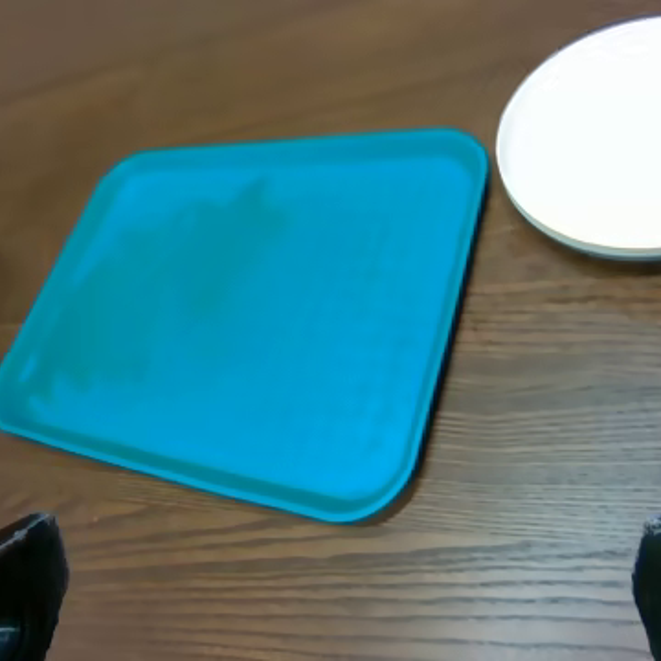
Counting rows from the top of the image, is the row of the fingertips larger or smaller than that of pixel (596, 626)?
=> The row number is smaller for the fingertips.
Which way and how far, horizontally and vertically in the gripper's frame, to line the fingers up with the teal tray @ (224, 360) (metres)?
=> Go 0.10 m to the left and 0.14 m down.
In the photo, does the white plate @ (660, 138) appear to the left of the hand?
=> nope
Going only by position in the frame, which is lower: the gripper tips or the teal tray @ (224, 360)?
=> In the frame, the gripper tips appear lower than the teal tray @ (224, 360).
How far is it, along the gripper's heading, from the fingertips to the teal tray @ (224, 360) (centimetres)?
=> Around 33 cm to go.
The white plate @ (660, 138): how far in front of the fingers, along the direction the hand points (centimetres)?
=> 34 cm more.
